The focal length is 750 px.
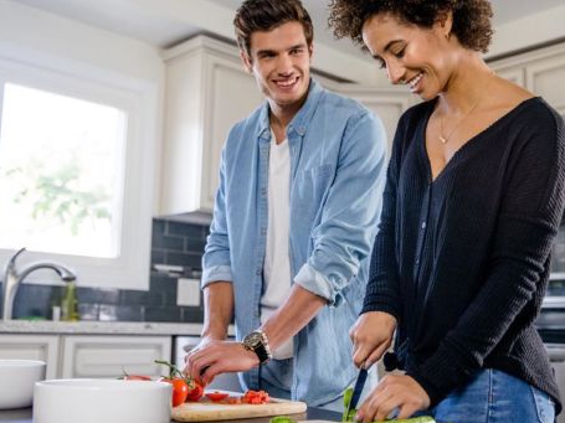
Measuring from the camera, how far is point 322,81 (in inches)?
176

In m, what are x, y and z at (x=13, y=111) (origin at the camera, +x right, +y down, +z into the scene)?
(-1.29, -0.48, 3.61)

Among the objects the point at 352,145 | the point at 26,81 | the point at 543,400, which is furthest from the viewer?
the point at 26,81

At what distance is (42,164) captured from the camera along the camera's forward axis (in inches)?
145

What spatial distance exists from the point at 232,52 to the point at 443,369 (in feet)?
10.4

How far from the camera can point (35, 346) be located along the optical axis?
2879 millimetres

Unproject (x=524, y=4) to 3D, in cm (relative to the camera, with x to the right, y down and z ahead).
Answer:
(128, -110, 389)

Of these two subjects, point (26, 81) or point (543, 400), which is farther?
point (26, 81)

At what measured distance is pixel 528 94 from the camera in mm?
1177

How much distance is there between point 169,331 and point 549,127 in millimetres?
2442

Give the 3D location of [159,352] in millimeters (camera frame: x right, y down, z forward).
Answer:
(-534, 616, 3276)

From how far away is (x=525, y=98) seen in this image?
116cm

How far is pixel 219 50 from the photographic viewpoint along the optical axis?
12.7 ft

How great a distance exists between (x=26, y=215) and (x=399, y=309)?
2780 mm

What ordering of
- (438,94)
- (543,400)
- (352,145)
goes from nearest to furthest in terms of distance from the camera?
(543,400) → (438,94) → (352,145)

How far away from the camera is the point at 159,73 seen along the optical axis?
4.07 metres

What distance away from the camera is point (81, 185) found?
12.5 ft

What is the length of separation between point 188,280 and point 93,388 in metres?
3.30

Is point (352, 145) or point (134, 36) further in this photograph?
point (134, 36)

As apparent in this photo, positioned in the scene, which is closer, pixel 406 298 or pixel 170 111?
pixel 406 298

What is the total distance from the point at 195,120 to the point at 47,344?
1423 mm

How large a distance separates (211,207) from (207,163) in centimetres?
23

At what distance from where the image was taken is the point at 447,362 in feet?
3.24
